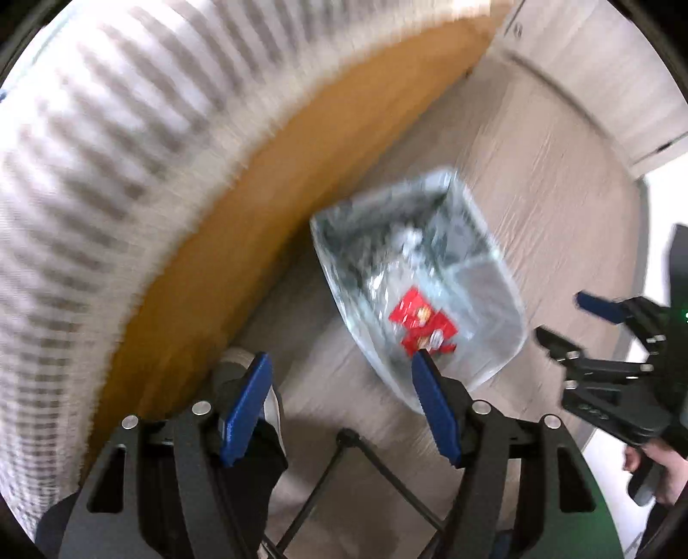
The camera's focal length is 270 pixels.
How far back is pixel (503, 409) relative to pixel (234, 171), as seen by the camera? 12.6 inches
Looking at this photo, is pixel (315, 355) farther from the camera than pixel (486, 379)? yep
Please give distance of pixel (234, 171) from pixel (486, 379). 13.0 inches
